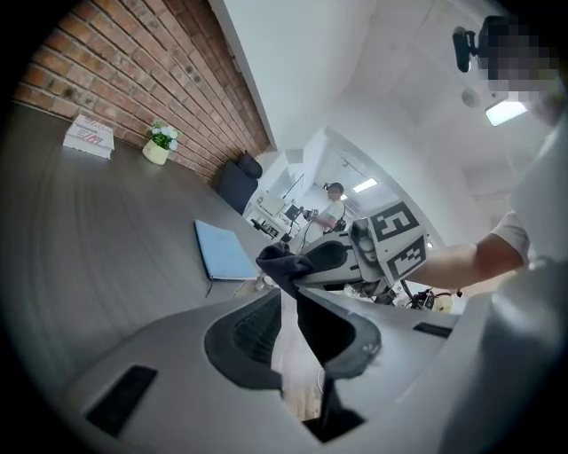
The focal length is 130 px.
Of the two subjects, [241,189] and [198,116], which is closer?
[198,116]

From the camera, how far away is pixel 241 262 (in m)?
0.365

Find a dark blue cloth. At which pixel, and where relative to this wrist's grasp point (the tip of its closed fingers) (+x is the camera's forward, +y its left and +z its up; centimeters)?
(282, 262), offset (7.1, 1.2, 0.1)

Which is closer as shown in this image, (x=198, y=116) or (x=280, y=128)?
(x=198, y=116)

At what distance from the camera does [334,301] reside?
0.075m

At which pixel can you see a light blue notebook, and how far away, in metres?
(222,251), 0.342 metres

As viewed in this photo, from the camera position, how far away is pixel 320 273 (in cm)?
18.1

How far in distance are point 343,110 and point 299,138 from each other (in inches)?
33.47

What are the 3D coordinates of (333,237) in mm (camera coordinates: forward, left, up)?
(223, -82, -20)

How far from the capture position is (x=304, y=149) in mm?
1420

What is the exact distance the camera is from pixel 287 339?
114.3 cm

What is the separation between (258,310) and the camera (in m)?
0.078

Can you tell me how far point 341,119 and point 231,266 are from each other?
206.0 cm

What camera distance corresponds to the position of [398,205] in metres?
0.147

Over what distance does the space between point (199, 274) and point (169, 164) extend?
703 millimetres

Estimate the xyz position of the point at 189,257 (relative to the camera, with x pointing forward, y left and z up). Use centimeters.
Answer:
(24.7, 20.5, -6.9)

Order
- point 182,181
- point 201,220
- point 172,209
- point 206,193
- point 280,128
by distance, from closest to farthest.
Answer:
point 172,209 → point 201,220 → point 182,181 → point 206,193 → point 280,128

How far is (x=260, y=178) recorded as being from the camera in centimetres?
142.2

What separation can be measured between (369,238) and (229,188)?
113.8 centimetres
